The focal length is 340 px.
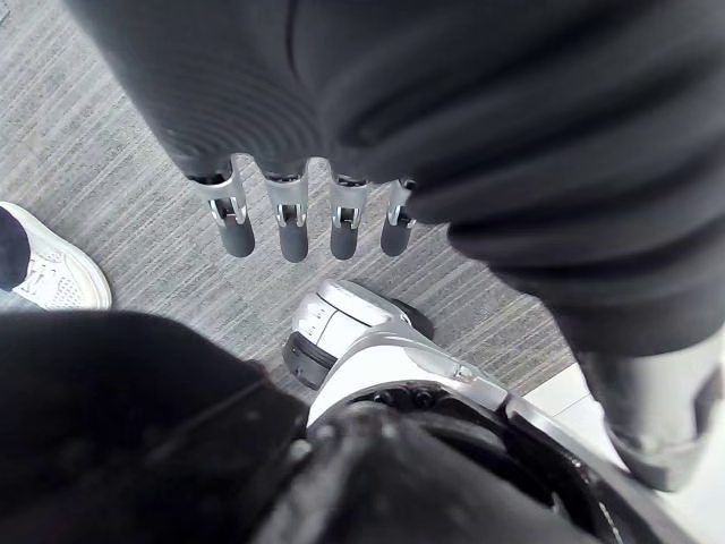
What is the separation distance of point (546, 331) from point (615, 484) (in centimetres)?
54.2

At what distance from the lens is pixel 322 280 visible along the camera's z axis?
1.865 ft

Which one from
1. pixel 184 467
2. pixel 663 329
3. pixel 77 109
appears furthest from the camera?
pixel 77 109

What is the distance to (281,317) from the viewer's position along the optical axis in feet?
1.93

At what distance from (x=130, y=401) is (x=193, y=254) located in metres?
0.58

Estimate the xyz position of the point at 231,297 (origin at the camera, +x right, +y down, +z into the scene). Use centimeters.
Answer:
(-23.8, 2.6, 58.3)

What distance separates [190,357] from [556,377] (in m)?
0.66

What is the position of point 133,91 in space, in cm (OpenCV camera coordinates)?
(-5.0, -4.0, 7.2)

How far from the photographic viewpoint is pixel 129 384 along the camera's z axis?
6.4 cm

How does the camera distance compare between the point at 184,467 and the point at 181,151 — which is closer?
the point at 184,467

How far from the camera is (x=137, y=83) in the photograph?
0.222ft

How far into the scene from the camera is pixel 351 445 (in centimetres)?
6.0

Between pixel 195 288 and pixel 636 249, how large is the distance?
625 mm

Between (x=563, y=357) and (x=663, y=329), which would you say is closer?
(x=663, y=329)

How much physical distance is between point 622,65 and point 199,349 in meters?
0.09

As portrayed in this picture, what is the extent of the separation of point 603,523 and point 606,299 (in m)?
0.07

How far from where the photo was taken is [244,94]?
6.8 cm

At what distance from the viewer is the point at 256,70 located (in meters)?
0.06

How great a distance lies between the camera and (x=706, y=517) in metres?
0.32

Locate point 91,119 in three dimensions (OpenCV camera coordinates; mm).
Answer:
(-425, -247, 520)

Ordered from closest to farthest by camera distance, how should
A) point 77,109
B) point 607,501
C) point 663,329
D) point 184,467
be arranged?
1. point 184,467
2. point 663,329
3. point 607,501
4. point 77,109

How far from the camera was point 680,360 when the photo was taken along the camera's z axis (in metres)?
0.07
